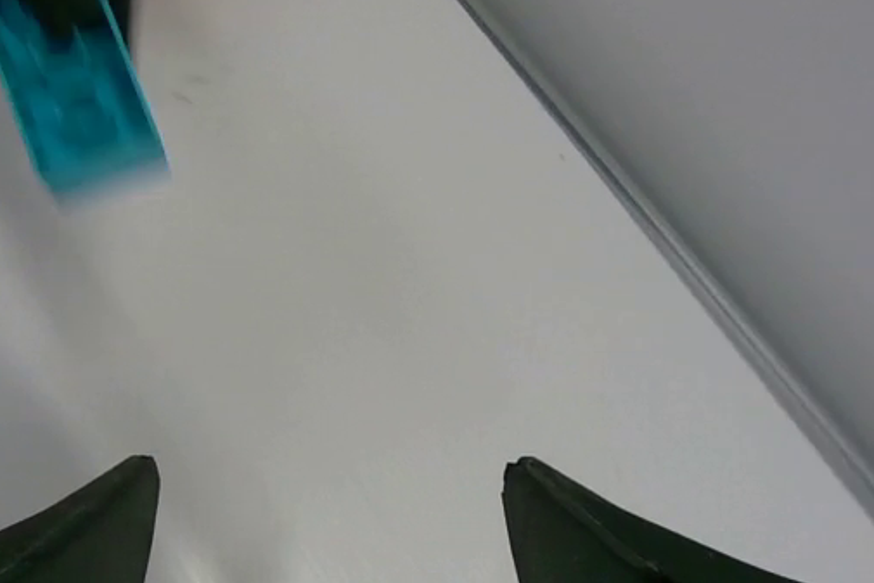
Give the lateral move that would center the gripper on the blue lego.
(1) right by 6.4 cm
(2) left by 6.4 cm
(2) left by 6.4 cm
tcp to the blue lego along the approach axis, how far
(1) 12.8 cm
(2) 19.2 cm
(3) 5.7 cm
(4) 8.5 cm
(4) 8.5 cm
